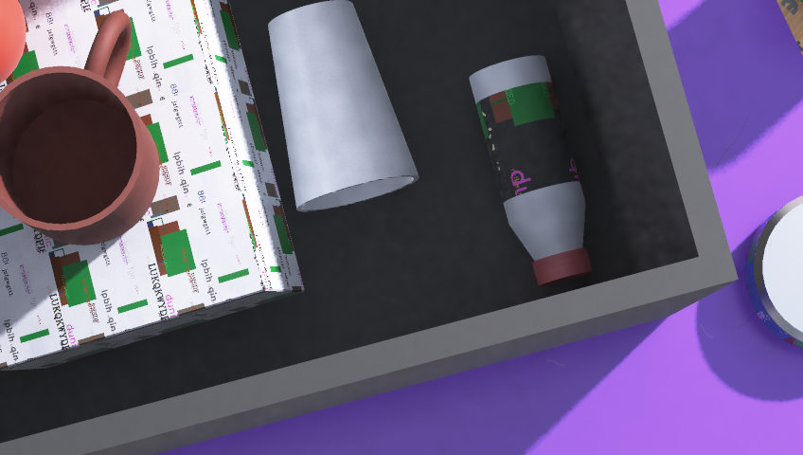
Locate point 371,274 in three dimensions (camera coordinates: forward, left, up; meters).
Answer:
(1.057, 0.016, -0.026)

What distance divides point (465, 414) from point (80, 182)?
0.246 meters

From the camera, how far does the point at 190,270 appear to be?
3.164 ft

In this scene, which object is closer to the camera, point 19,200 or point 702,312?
point 19,200

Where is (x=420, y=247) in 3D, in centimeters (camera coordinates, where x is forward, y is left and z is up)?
(105.9, -1.1, -1.1)

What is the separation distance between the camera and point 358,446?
104.9 centimetres

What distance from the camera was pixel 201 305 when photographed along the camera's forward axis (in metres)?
0.962

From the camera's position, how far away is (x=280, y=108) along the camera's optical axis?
106.8 cm

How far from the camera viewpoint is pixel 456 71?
107.1 centimetres

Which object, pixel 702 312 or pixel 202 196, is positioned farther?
pixel 702 312

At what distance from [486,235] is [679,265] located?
0.763ft

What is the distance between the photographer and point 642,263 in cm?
100.7

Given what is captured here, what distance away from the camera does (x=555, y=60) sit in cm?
107.1

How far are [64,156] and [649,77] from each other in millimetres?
302

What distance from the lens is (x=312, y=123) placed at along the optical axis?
100.6 cm

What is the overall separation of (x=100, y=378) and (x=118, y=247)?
0.106 m

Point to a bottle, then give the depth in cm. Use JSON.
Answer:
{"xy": [534, 165], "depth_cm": 102.1}

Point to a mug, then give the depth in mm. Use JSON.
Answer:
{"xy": [78, 146], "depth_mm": 967}

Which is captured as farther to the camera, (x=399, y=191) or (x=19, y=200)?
(x=399, y=191)
